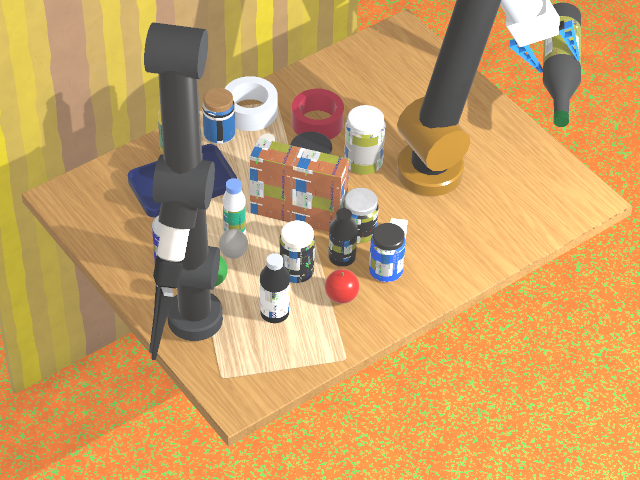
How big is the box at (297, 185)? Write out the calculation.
Physical size ≈ 19.0 cm
Opposite edges: (250, 174), (344, 196)
Size in the image = √((344 - 250)² + (196 - 174)²) = 97 px
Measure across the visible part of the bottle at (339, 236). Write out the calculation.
Physical size ≈ 5.1 cm
Opposite edges: (329, 236), (356, 237)
Size in the image = √((356 - 329)² + (237 - 236)²) = 27 px
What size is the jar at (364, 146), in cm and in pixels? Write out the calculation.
Physical size ≈ 14.0 cm
Opposite edges: (363, 173), (366, 105)
Size in the image = √((366 - 363)² + (173 - 105)²) = 68 px
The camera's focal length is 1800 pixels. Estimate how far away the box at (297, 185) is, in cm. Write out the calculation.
Depth = focal length × physical size / size in the image = 1800 × 19.0 / 97 = 352.6 cm
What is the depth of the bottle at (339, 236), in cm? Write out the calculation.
Depth = focal length × physical size / size in the image = 1800 × 5.1 / 27 = 340.0 cm
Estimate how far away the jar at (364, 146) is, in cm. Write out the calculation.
Depth = focal length × physical size / size in the image = 1800 × 14.0 / 68 = 370.6 cm
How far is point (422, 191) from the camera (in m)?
3.605
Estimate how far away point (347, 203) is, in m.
3.469
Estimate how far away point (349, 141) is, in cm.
359.6
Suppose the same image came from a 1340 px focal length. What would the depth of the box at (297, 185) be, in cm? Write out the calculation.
Depth = focal length × physical size / size in the image = 1340 × 19.0 / 97 = 262.5 cm
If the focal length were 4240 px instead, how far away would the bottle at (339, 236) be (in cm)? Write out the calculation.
Depth = focal length × physical size / size in the image = 4240 × 5.1 / 27 = 800.9 cm
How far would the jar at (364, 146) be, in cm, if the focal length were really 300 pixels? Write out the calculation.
Depth = focal length × physical size / size in the image = 300 × 14.0 / 68 = 61.8 cm
